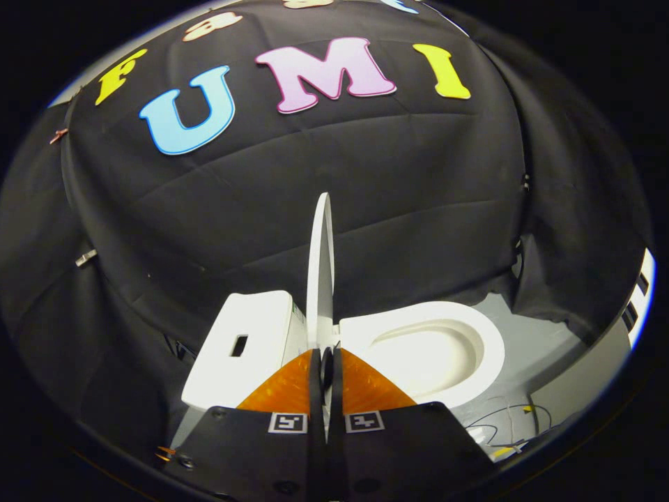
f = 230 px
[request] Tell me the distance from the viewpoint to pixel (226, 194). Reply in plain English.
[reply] It's roughly 625 mm from the lens.
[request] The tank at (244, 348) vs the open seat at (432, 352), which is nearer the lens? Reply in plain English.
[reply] The tank is nearer the lens.
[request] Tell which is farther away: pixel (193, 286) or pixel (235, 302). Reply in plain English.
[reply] The more distant is pixel (193, 286).
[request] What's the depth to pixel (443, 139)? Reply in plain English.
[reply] About 620 mm from the camera.
